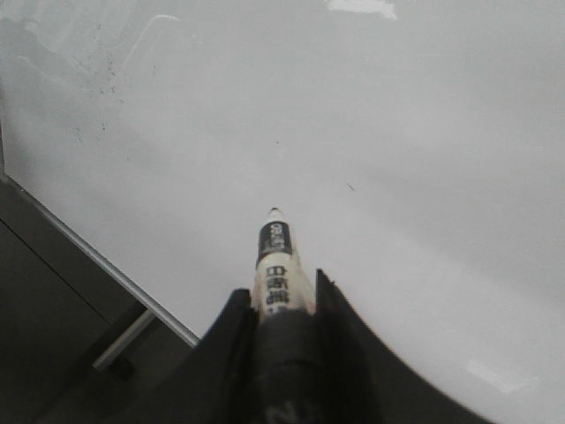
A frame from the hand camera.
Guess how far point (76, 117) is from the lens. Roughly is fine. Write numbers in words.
Twenty inches
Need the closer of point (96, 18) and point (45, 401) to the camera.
Point (96, 18)
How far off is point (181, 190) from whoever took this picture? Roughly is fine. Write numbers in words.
Seventeen inches
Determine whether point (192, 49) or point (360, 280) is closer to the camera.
Point (360, 280)
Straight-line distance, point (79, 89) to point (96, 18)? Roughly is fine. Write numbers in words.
Three inches
